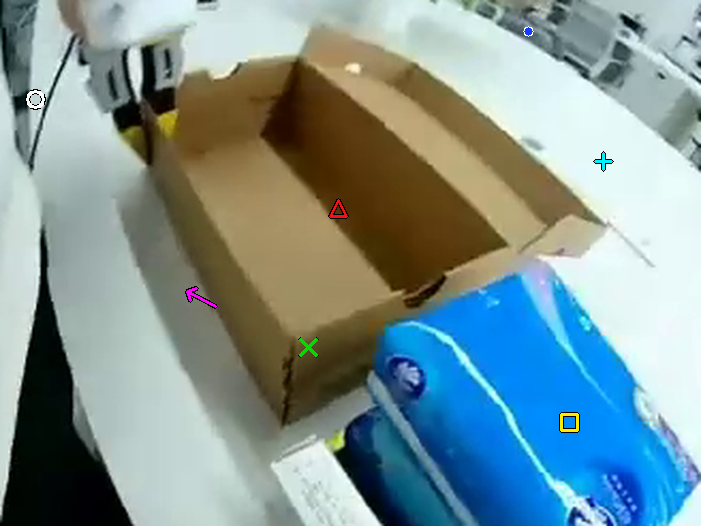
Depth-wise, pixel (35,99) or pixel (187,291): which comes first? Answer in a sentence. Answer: Pixel (187,291) is nearer.
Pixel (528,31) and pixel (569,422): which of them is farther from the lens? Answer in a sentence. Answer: Pixel (528,31) is further away.
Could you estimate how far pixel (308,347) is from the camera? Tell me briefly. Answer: Roughly 201 millimeters.
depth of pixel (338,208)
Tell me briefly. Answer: Approximately 391 millimeters.
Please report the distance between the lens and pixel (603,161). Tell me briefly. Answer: 642 millimeters from the camera.
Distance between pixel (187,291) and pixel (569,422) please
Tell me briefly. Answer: About 263 millimeters apart.
